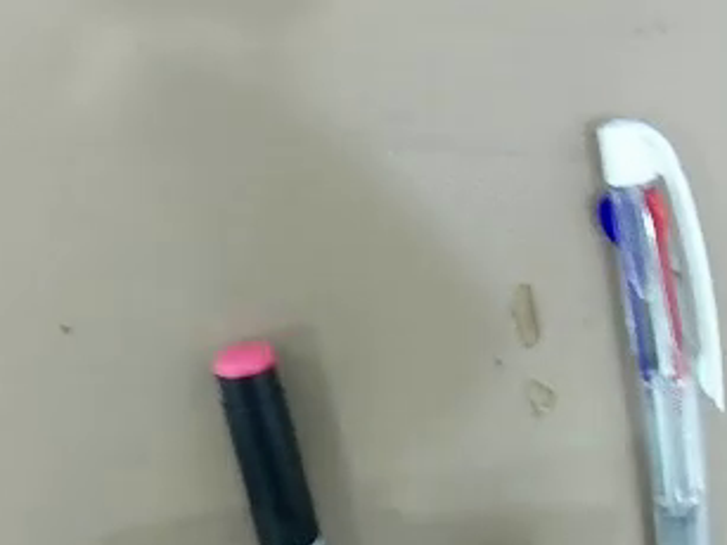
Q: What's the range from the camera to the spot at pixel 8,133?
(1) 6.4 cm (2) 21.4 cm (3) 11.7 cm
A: (3) 11.7 cm
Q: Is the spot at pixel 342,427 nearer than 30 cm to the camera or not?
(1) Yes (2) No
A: (1) Yes
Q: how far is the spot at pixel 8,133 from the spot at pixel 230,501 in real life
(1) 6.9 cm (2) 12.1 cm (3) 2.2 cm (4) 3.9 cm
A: (1) 6.9 cm
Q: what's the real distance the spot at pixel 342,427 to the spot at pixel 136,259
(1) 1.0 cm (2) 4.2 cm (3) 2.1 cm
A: (2) 4.2 cm
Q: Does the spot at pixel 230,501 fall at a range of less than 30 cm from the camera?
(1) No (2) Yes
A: (2) Yes
